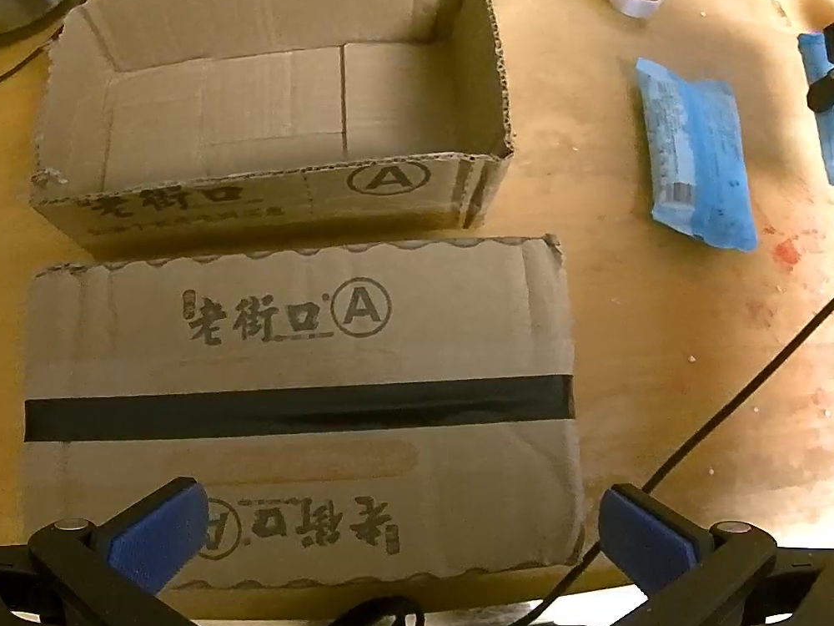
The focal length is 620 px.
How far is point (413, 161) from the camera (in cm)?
25.8
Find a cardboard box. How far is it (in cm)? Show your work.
Pixel: (372, 411)
Opposite edges: (286, 251), (309, 583)
Span in the image = sqrt((309 - 286)^2 + (583 - 251)^2) = 333 px
True span ≈ 12.8 cm
Distance from the camera = focal length * true span / span in the image = 620 * 12.8 / 333 = 23.8 cm
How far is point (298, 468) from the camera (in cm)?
22.6
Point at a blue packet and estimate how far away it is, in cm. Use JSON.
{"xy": [700, 189], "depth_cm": 32.8}
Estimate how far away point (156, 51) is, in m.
0.332
